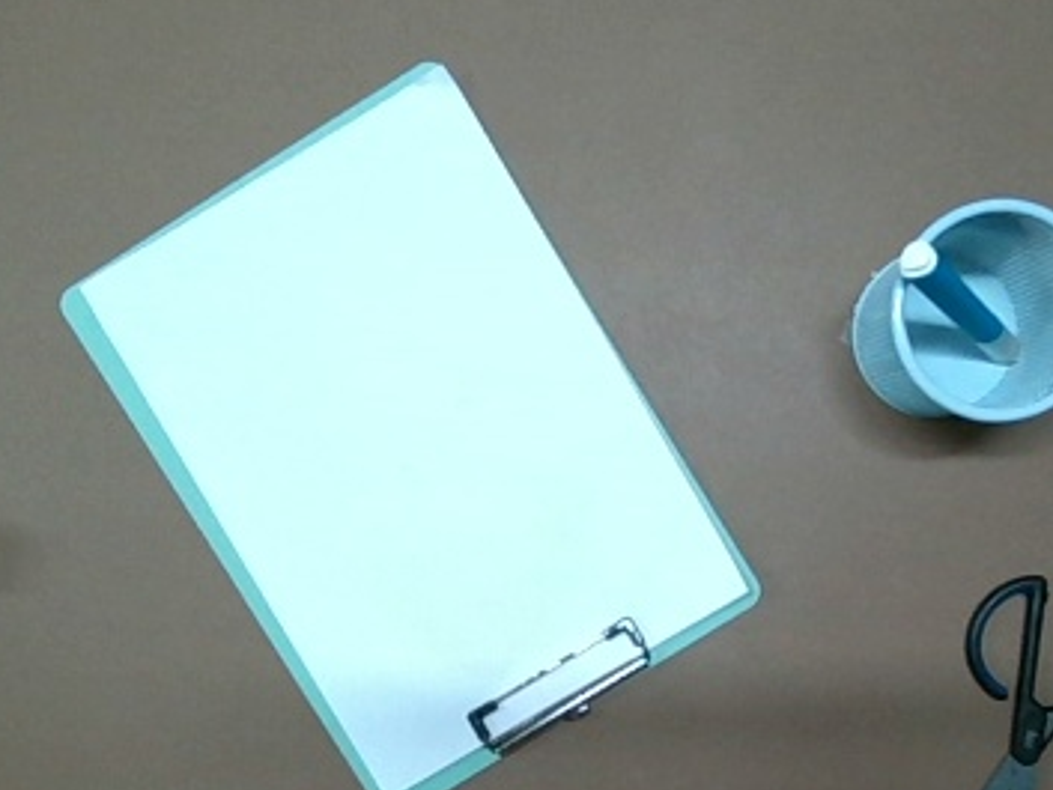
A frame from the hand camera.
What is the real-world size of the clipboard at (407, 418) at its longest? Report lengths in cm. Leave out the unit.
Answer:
31.1
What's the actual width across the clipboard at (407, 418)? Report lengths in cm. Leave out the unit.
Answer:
22.0
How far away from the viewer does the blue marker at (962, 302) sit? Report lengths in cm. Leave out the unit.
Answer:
49.7
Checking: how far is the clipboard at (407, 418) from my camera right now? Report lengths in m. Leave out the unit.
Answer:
0.567
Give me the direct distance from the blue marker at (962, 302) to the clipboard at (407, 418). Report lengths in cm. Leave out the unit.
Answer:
26.5
